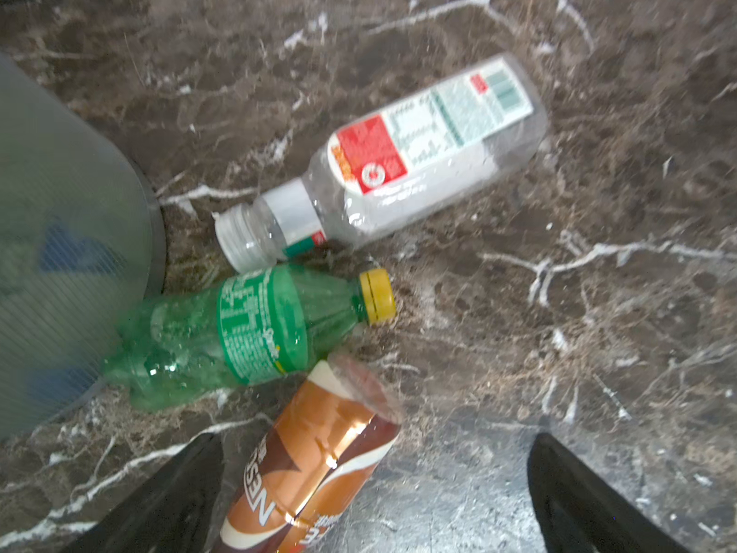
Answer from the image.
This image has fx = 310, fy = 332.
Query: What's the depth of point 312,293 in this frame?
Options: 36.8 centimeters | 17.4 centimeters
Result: 17.4 centimeters
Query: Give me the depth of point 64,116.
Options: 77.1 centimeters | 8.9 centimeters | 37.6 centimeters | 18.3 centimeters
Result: 18.3 centimeters
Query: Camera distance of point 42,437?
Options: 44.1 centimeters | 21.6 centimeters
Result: 21.6 centimeters
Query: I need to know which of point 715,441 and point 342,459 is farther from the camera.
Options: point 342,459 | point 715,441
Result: point 715,441
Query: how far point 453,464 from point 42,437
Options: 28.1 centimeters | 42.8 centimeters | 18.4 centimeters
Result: 28.1 centimeters
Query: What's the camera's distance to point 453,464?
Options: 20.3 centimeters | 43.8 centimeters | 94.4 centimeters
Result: 20.3 centimeters
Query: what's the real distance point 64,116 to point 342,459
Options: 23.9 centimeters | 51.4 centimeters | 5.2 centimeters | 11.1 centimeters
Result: 23.9 centimeters
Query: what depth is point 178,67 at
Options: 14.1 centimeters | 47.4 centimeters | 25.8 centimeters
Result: 25.8 centimeters
